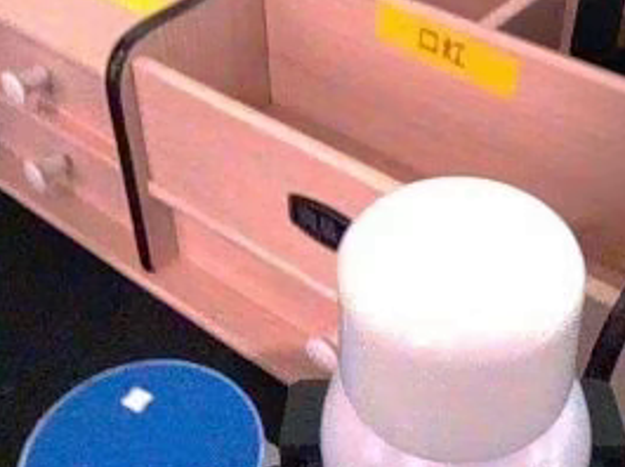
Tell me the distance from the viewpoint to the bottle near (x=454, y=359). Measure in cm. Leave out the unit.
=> 11.6
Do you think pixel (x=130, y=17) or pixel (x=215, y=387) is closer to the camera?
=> pixel (x=215, y=387)
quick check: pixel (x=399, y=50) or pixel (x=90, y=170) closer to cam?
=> pixel (x=399, y=50)
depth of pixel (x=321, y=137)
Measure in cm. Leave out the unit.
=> 31.8
